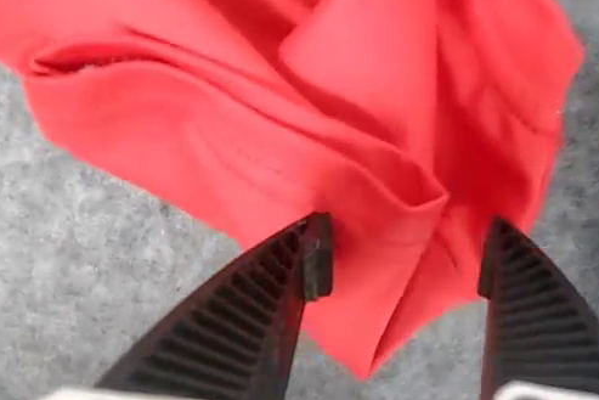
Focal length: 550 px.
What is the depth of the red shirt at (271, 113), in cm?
15.1
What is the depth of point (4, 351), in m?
0.178
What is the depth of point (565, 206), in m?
0.180
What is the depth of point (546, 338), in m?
0.090
